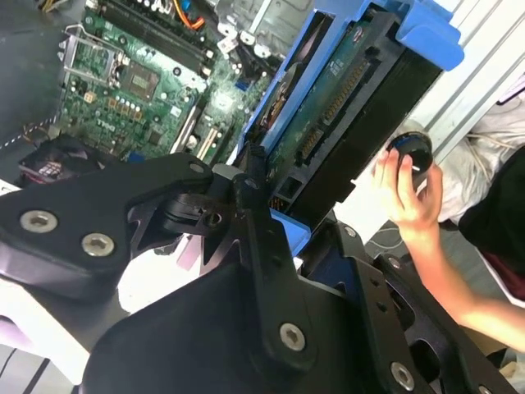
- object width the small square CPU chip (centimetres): 4.1
